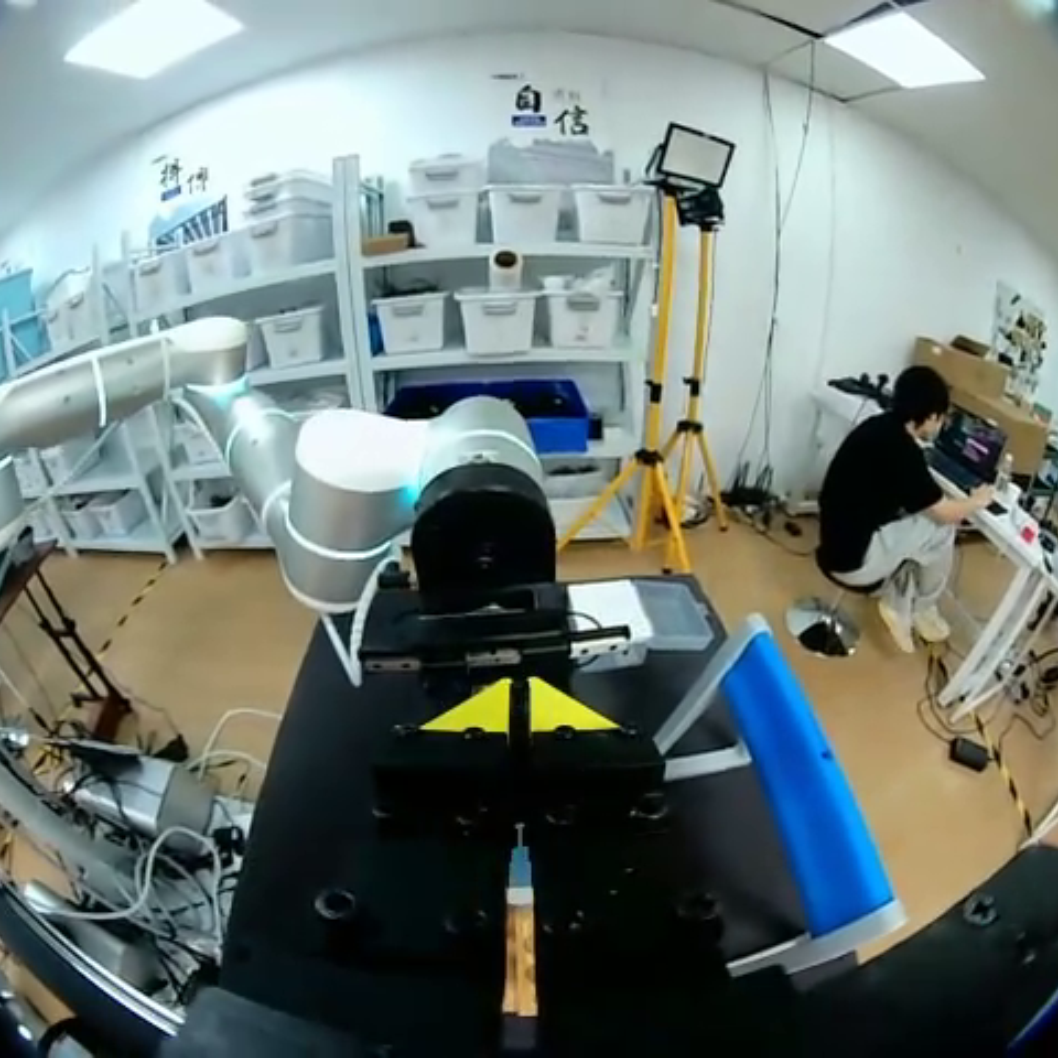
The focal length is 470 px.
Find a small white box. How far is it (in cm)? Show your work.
Pixel: (497, 318)
Edge pixels: (463, 322), (532, 322)
Size in pixels = 532 - 463 = 69 px
Actual size ≈ 24.8 cm
Depth = focal length × actual size / size in pixels = 470 × 24.8 / 69 = 168.9 cm
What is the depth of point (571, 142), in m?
1.67
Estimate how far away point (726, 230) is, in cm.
186.9
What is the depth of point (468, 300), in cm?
151.4
